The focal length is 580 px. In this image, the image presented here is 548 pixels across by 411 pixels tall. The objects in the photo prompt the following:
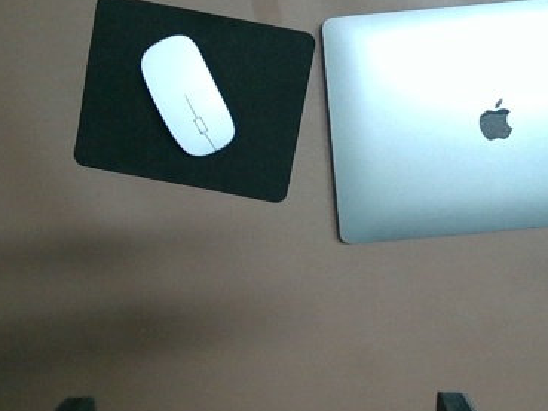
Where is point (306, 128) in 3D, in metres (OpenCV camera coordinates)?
(0.031, -0.073, 0.540)

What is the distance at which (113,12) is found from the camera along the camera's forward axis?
0.54m

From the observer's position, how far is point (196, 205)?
56.0 centimetres

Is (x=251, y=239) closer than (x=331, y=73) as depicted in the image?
No

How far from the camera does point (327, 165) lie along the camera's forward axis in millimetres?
545

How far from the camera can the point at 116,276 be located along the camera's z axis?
0.58m

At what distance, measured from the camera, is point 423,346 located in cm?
56.6

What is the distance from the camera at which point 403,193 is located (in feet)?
1.76

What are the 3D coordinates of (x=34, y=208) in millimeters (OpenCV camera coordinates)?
(-232, 3, 572)

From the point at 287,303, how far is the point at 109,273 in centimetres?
17.8

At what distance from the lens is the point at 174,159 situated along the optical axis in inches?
21.79

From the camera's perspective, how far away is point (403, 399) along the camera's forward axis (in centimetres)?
57.6

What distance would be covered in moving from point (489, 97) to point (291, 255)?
0.24 m

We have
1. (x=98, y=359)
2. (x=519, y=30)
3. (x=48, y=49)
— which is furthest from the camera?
(x=98, y=359)

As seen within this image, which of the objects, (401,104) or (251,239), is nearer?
(401,104)

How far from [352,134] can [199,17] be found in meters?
0.18

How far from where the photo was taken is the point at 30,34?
0.55 metres

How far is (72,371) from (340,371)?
271 mm

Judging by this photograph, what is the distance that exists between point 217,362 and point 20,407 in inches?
8.27

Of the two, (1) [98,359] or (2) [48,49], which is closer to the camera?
(2) [48,49]

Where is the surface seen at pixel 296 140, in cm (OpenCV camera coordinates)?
(2.1, -6.2, 54.2)

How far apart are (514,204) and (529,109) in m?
0.09

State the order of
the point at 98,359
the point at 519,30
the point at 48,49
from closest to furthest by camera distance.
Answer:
1. the point at 519,30
2. the point at 48,49
3. the point at 98,359
